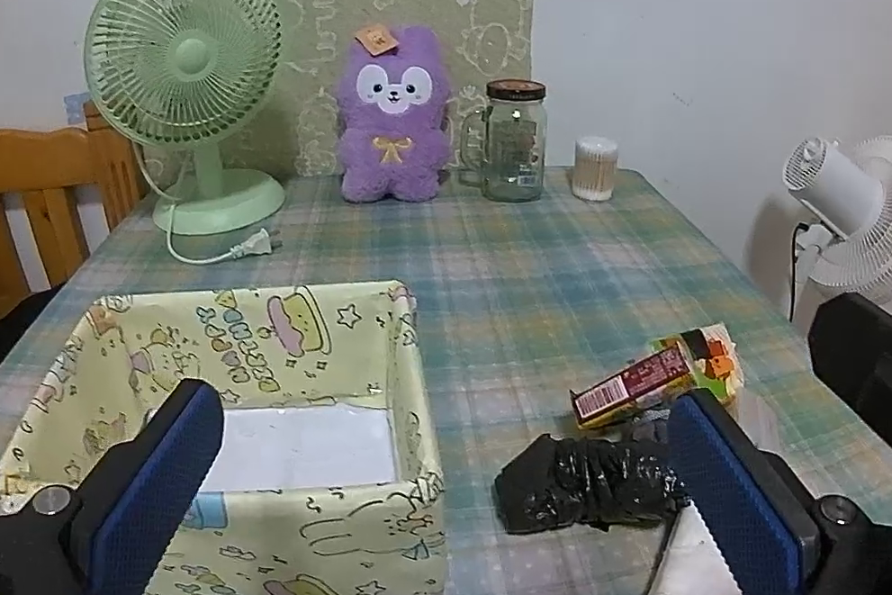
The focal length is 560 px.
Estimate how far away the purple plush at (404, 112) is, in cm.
68.6
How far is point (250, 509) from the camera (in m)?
0.176
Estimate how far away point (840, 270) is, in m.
0.677
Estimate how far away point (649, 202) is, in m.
0.684
